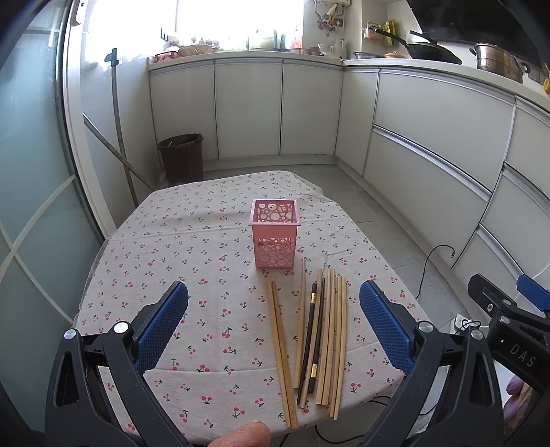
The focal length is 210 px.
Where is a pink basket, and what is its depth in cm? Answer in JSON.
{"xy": [279, 246], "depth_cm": 34.3}
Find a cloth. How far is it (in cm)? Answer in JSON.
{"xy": [215, 379], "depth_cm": 21.3}
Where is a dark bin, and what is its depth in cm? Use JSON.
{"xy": [182, 151], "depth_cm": 94.8}
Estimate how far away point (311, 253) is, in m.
0.409
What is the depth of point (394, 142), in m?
0.819
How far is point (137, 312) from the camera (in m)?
0.278
